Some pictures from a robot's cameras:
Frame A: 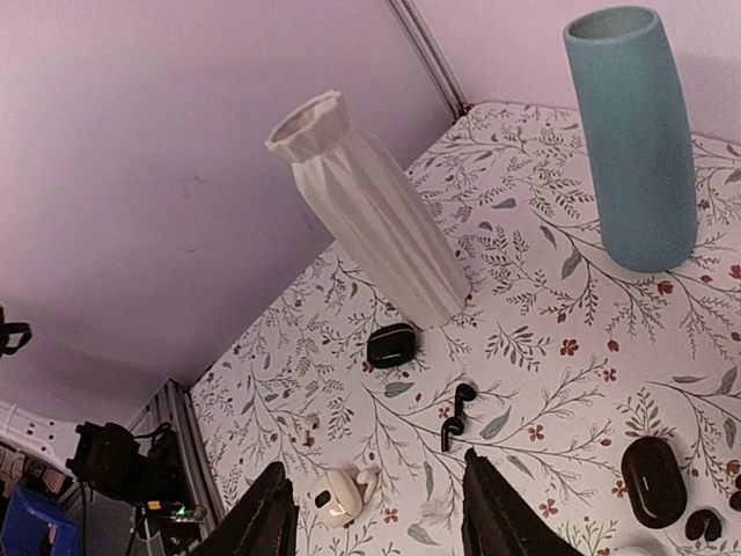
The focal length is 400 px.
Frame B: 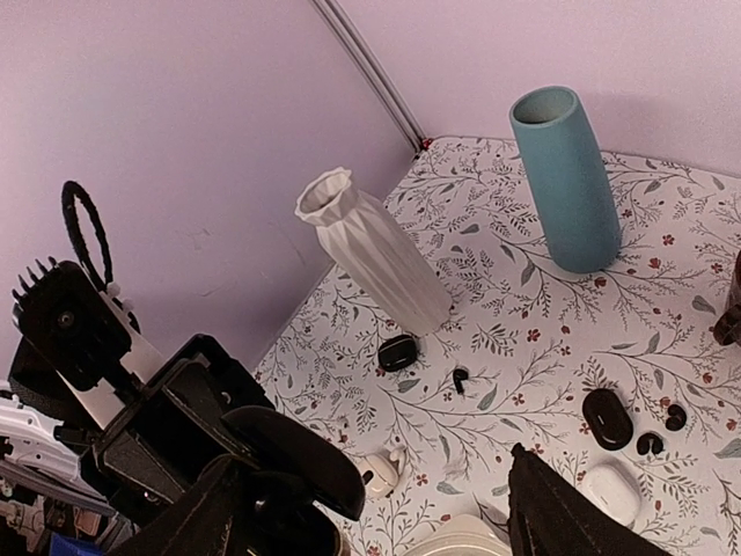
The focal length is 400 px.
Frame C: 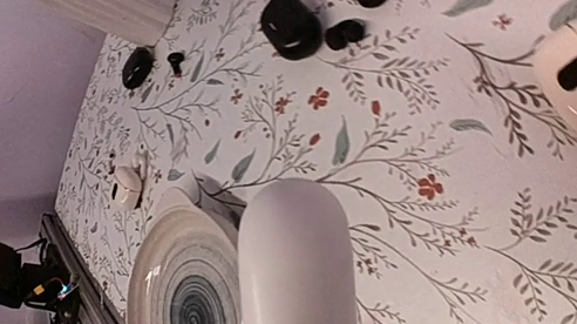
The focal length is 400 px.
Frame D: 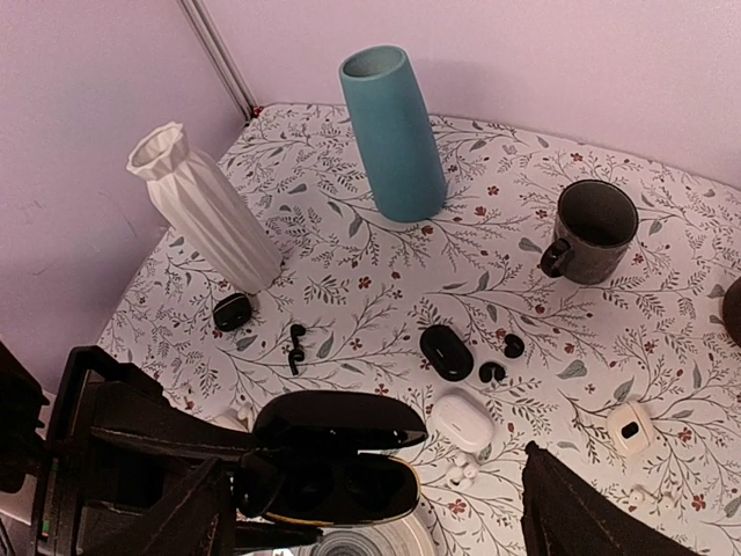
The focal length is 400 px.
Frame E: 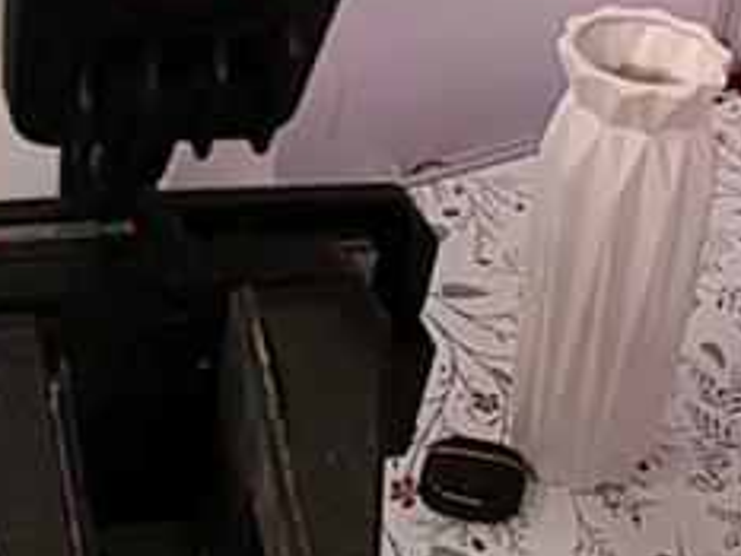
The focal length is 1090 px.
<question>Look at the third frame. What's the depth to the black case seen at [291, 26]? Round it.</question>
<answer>That's 28 cm.</answer>
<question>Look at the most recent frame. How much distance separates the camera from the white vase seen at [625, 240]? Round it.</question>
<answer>Looks like 43 cm.</answer>
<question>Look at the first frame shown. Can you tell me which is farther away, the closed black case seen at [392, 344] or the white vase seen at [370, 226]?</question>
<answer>The closed black case is farther.</answer>
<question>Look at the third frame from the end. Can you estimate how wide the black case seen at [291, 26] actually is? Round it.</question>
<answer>Something like 4 cm.</answer>
